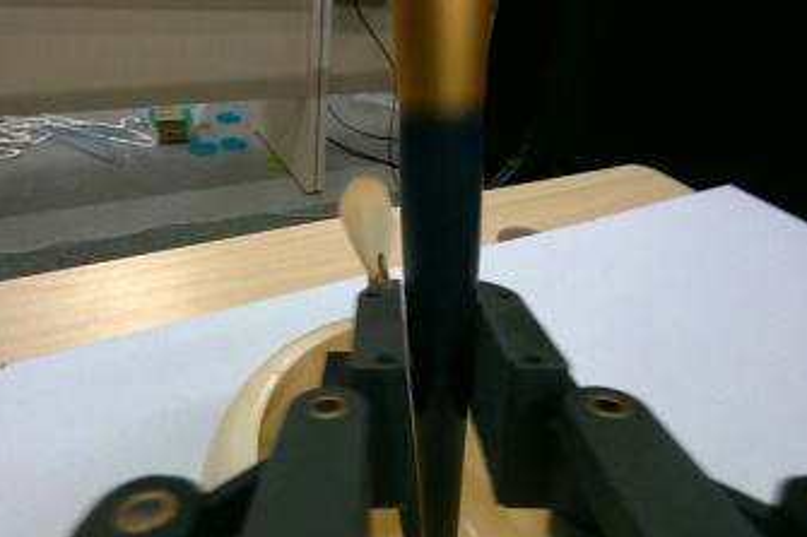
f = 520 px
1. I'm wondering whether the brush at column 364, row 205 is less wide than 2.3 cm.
yes
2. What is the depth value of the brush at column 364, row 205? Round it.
~0.13 m
